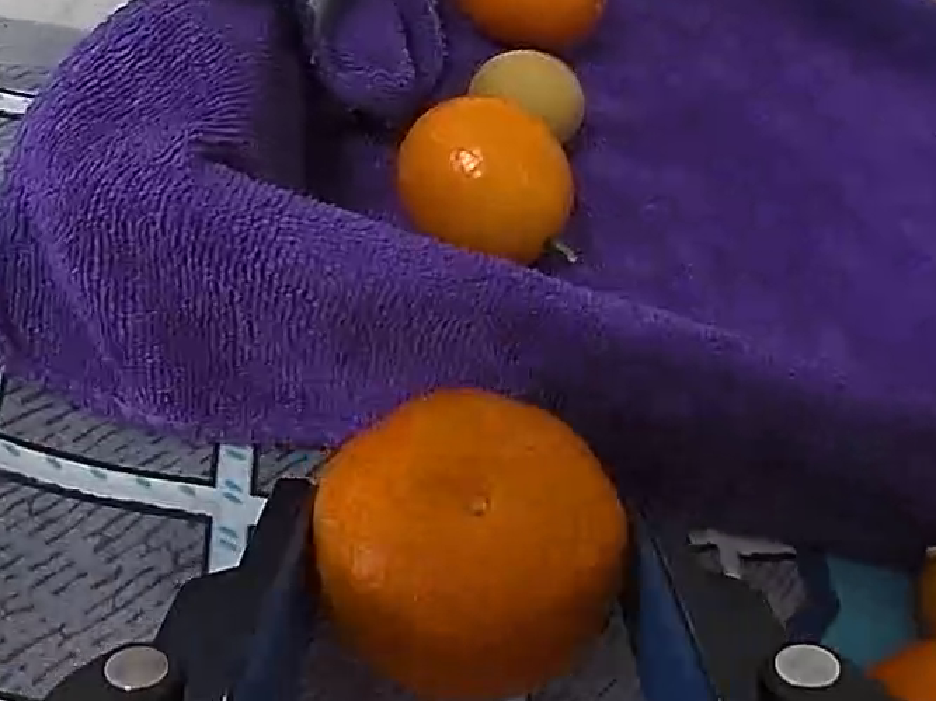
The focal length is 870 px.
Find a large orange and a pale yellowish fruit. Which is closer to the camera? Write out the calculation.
Large orange: pixel (470, 534), depth ~ 9.8 cm
Pale yellowish fruit: pixel (540, 84), depth ~ 18.0 cm
Depths: 9.8 < 18.0
Answer: large orange
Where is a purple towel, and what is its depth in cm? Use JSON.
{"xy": [821, 318], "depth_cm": 18.5}
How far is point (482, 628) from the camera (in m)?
0.096
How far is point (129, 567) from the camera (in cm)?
11.4
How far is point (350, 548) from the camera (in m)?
0.099
